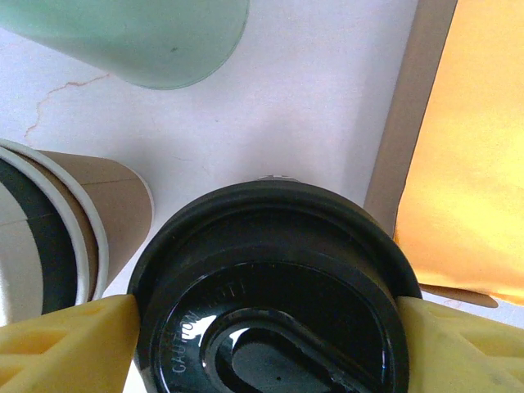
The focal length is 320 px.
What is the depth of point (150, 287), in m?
0.10
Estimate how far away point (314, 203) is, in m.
0.09
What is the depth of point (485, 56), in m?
0.15
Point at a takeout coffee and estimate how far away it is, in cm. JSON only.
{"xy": [270, 270], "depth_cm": 8.2}
